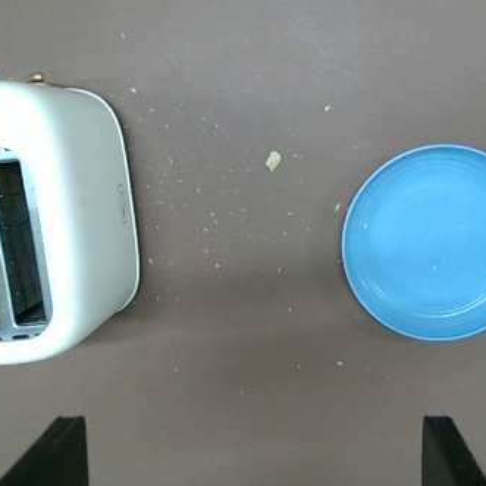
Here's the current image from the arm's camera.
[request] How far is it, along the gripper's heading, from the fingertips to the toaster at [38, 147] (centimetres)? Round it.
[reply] Around 27 cm to go.
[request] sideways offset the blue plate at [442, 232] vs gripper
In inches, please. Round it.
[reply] It comes to 6 in right.
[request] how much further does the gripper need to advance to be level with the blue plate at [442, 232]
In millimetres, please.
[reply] Still 418 mm.
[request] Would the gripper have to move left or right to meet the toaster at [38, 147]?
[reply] It's left for the toaster at [38, 147].
